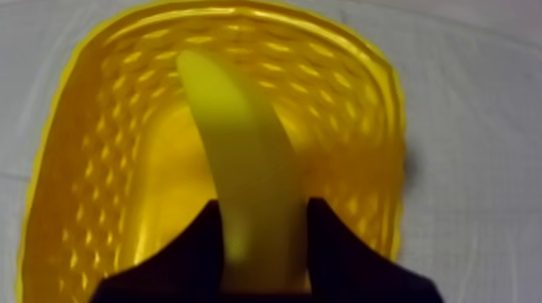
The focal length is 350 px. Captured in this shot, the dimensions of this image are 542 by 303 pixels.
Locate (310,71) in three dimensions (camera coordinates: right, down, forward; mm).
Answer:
(25, -50, 212)

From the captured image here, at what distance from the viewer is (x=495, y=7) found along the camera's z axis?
27.9 cm

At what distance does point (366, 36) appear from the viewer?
289 mm

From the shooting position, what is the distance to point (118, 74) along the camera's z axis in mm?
198

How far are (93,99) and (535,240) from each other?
366 mm

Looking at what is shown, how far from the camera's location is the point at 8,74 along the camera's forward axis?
274mm

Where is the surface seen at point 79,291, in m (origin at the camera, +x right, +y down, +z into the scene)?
(-0.108, 0.079, 0.162)

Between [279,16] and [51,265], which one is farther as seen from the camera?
[279,16]

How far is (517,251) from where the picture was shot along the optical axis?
23.6cm

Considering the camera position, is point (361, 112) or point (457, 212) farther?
point (457, 212)

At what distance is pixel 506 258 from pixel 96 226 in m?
0.314

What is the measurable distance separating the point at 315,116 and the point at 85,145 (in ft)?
0.493

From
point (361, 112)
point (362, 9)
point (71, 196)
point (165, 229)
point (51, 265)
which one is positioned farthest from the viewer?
point (362, 9)

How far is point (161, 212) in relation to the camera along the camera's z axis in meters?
0.235

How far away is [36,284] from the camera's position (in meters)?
0.133

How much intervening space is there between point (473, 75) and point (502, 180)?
103mm

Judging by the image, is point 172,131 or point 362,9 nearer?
point 172,131

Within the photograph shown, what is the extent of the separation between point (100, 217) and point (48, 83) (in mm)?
165

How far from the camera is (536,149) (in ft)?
0.861

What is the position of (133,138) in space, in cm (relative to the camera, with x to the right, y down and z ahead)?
(-9.4, -0.9, 22.3)

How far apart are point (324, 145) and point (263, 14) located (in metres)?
0.097

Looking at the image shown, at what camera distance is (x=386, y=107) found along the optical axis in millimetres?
176

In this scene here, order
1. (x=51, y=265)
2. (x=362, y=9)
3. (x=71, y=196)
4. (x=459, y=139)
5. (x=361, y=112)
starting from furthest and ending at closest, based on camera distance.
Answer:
(x=362, y=9) → (x=459, y=139) → (x=361, y=112) → (x=71, y=196) → (x=51, y=265)
